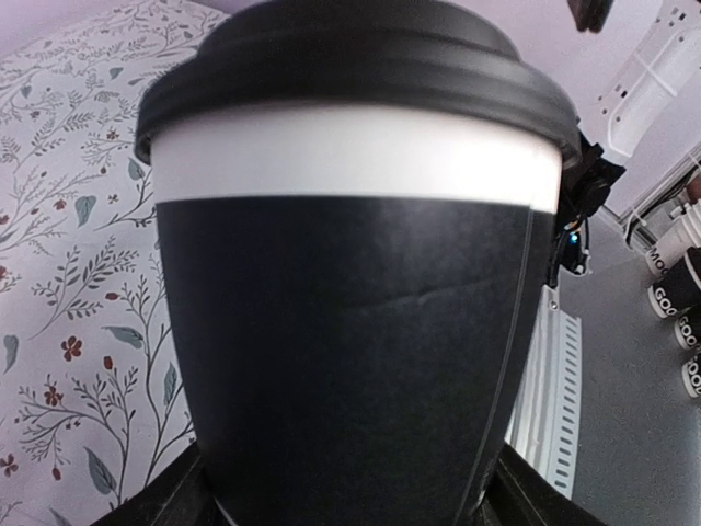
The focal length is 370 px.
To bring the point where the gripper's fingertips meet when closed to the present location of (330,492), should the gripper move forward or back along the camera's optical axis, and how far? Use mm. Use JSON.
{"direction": "back", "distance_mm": 40}

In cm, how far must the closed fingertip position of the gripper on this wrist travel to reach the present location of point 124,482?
17.2

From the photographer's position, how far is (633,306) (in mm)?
449

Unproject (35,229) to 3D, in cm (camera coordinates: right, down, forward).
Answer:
(-25.1, -2.3, 22.8)

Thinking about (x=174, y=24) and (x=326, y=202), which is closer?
(x=326, y=202)

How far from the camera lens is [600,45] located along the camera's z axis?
41.8 cm

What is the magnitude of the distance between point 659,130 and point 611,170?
305 millimetres

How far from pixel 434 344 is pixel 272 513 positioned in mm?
47

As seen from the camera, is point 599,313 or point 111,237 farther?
point 599,313

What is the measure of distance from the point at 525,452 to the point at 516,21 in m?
0.566

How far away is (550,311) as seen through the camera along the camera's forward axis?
36.9 centimetres

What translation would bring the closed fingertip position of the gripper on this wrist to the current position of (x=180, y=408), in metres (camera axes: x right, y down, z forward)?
(-0.106, 0.043, 0.113)

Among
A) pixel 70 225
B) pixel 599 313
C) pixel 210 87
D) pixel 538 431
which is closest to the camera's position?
pixel 210 87

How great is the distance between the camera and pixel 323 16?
0.041 meters

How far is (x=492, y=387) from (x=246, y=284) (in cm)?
4.1

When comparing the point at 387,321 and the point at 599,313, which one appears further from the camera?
the point at 599,313

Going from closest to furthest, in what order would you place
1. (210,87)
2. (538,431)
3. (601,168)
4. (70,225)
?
(210,87) < (70,225) < (538,431) < (601,168)

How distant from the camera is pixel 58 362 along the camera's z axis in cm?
18.9

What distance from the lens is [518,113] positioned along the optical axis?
43mm

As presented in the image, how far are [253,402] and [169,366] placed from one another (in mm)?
201

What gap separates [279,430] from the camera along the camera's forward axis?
0.052 m

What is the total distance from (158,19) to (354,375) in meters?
0.655

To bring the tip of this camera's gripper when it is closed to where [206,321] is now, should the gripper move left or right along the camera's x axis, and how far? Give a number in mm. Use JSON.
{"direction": "left", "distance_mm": 21}

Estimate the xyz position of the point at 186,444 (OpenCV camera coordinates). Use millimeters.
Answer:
(-99, 115, 195)

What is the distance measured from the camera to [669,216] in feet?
1.854

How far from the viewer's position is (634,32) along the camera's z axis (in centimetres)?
37.6

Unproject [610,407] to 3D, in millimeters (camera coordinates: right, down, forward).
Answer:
(293, 166, 322)
